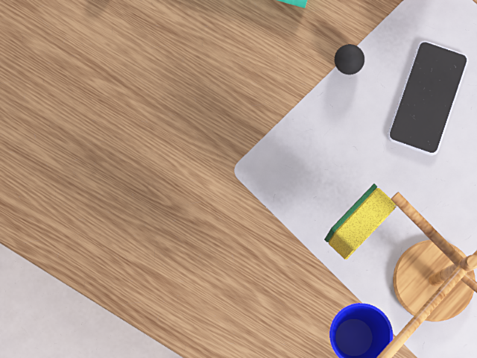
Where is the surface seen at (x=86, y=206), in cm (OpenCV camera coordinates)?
(-19.5, 3.6, 147.7)

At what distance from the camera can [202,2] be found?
152.2cm

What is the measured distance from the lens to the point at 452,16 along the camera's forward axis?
1517mm

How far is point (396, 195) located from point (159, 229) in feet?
1.176

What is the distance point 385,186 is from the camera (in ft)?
4.854

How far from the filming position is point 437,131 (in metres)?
1.483

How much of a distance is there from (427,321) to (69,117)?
0.529m

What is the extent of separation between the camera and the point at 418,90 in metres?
1.492

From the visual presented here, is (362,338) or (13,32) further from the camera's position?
(13,32)

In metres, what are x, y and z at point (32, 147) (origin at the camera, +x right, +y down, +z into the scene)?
(-0.268, -0.041, 1.490)

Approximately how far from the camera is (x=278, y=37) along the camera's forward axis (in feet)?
4.967

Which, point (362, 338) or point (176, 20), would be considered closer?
point (362, 338)

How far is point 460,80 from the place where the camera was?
1494 millimetres

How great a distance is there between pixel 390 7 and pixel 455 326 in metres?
0.425

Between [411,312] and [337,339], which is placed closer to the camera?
[337,339]

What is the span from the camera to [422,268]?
4.750ft

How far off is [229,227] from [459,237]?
29.5 centimetres
